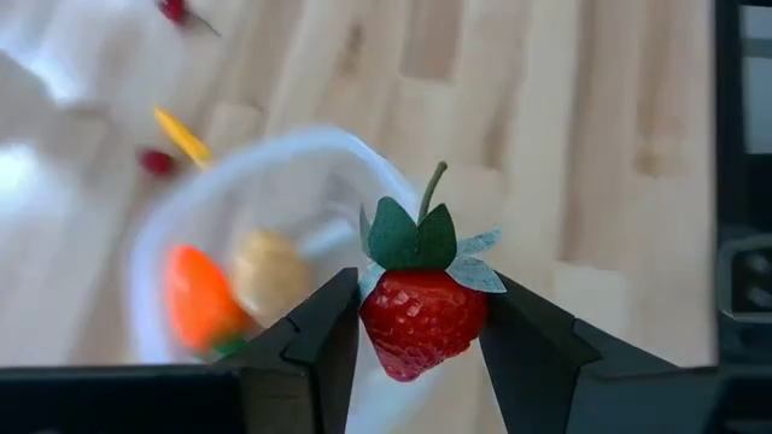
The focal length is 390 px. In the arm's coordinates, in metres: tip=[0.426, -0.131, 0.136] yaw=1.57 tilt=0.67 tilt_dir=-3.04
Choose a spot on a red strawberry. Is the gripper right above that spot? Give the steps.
Red strawberry: pixel (422, 312)
Going straight down, the gripper lands at: (425, 288)
Gap right in the image ≈ -0.001 m
Gap up in the image ≈ -0.009 m
Image right, in the arm's axes = (cos(yaw), sin(yaw)) = (cos(1.57), sin(1.57)) = (0.001, 1.000)
Image up, in the arm's axes = (-sin(yaw), cos(yaw)) = (-1.000, 0.001)
Move = gap right × image right + gap up × image up = -0.001 × (0.001, 1.000) + (-0.009) × (-1.000, 0.001) = (0.009, -0.001) m
Target = tip + move = (0.426, -0.131) + (0.009, -0.001) = (0.435, -0.132) m
Length of the move = √(0.009² + (-0.001)²) = 0.009 m
Lined up (within 0.02 m)? 0.009 < 0.02, so yes
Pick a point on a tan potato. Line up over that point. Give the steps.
Tan potato: pixel (272, 288)
Going straight down, the gripper lands at: (425, 288)
Gap right in the image ≈ -0.084 m
Gap up in the image ≈ 0.015 m
Image right, in the arm's axes = (cos(yaw), sin(yaw)) = (cos(1.57), sin(1.57)) = (0.001, 1.000)
Image up, in the arm's axes = (-sin(yaw), cos(yaw)) = (-1.000, 0.001)
Move = gap right × image right + gap up × image up = -0.084 × (0.001, 1.000) + 0.015 × (-1.000, 0.001) = (-0.015, -0.084) m
Target = tip + move = (0.426, -0.131) + (-0.015, -0.084) = (0.411, -0.215) m
Length of the move = √((-0.015)² + (-0.084)²) = 0.085 m
Lined up before moving (within 0.02 m)? 0.085 ≥ 0.02, so no
